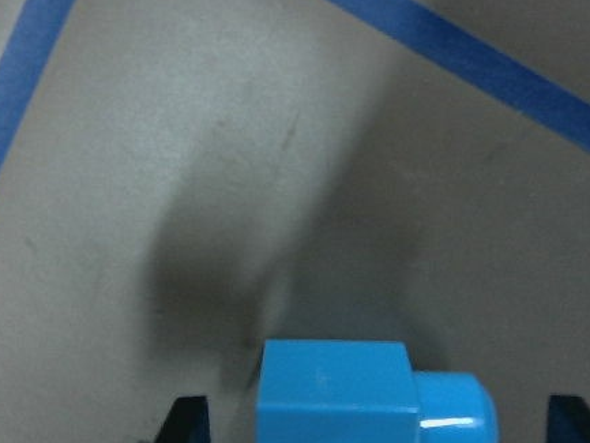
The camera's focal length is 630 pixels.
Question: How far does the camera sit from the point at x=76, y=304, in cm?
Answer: 17.1 centimetres.

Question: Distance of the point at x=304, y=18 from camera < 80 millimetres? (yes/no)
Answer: No.

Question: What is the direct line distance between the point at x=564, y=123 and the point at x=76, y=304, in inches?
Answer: 5.2 inches.

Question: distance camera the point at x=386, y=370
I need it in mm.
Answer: 156 millimetres.

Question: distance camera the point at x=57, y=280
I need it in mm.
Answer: 169 millimetres.

